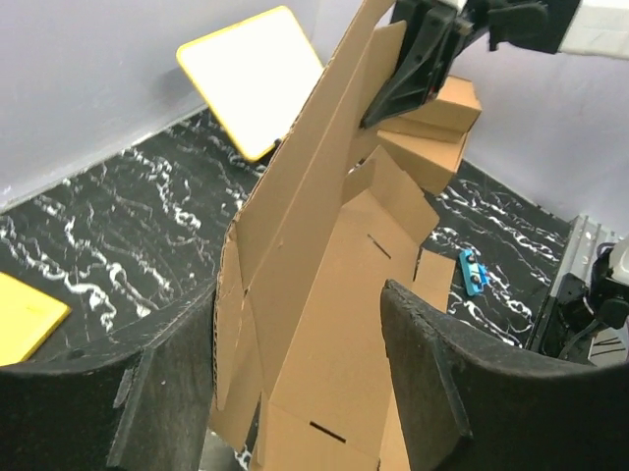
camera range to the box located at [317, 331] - 44.1 cm
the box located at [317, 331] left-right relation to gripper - right
